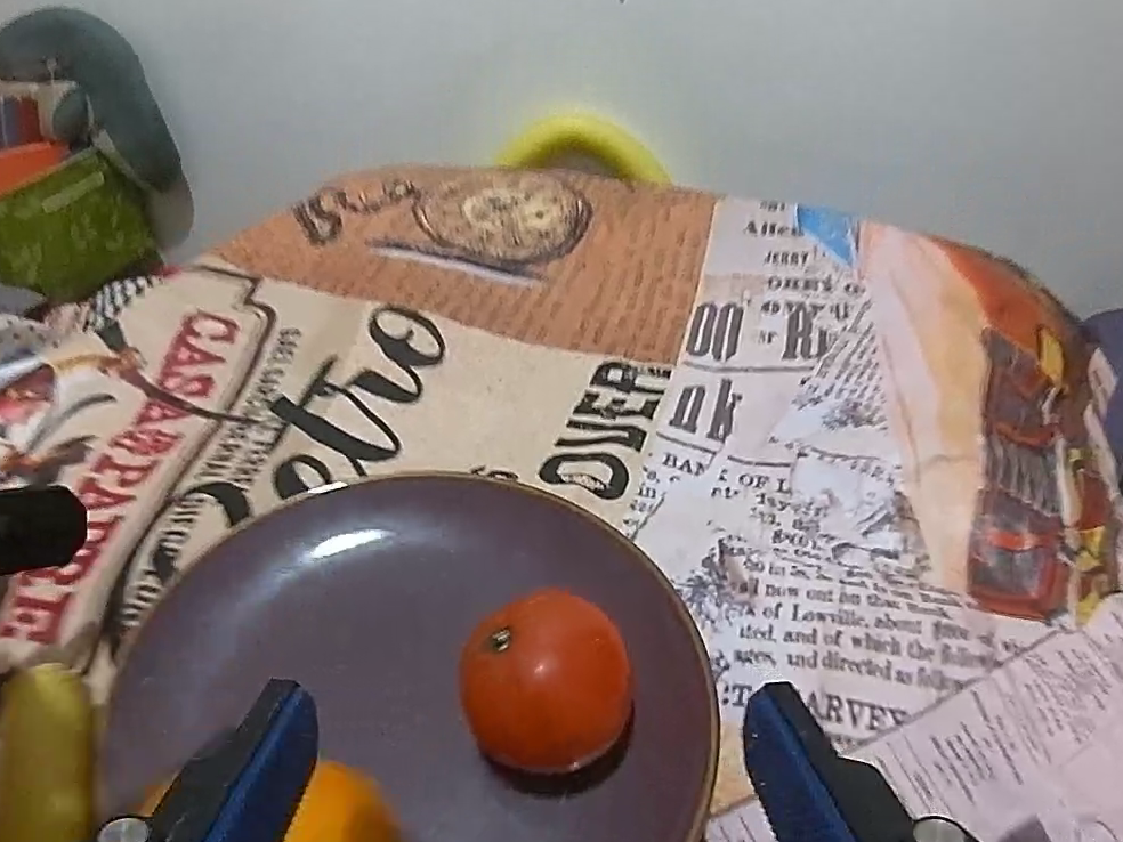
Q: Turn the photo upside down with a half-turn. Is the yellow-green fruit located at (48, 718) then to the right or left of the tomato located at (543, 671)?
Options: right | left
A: right
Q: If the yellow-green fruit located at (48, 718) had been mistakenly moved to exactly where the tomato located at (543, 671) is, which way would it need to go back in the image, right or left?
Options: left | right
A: left
